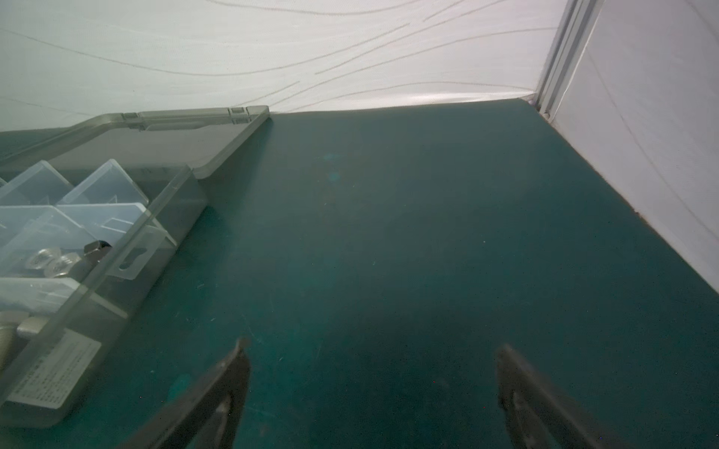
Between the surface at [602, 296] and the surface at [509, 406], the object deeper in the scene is the surface at [602, 296].
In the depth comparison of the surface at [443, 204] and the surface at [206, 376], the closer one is the surface at [206, 376].
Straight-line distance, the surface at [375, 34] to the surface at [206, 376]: 42.9 cm.
